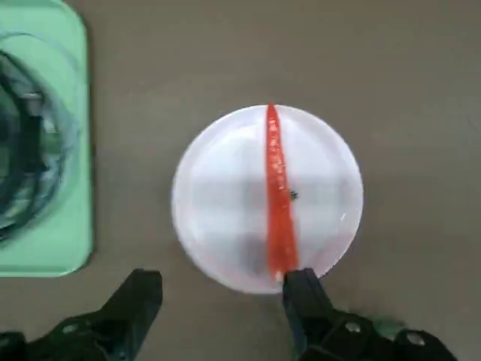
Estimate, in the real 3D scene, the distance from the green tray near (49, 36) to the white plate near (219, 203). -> Roughly 22.7 centimeters
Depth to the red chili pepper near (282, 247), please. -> Roughly 28.4 centimeters
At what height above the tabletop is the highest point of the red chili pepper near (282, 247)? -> Roughly 2.4 centimeters
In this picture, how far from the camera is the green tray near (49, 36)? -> Roughly 27.4 centimeters
